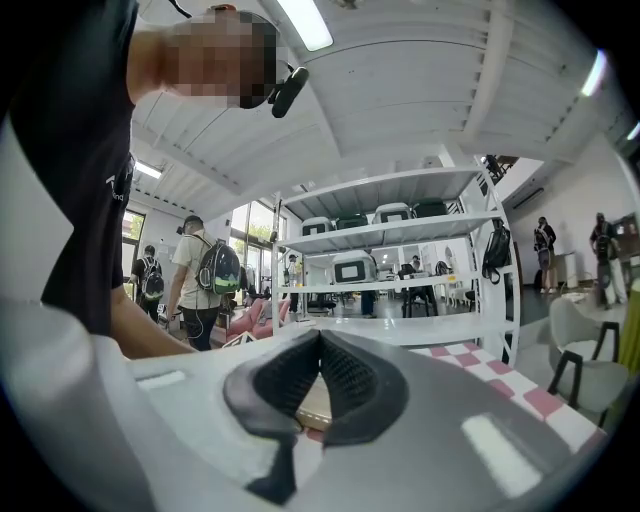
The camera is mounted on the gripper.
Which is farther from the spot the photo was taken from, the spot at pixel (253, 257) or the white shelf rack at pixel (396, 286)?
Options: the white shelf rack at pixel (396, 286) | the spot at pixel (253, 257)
the spot at pixel (253, 257)
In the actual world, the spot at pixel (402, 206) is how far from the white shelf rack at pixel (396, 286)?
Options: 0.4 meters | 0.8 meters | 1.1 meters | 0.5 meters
0.8 meters
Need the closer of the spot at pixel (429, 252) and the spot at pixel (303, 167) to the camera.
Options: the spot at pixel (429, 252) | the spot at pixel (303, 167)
the spot at pixel (303, 167)
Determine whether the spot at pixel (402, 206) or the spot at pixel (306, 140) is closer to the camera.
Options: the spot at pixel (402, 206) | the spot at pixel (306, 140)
the spot at pixel (402, 206)
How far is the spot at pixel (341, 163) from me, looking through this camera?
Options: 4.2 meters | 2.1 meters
2.1 meters
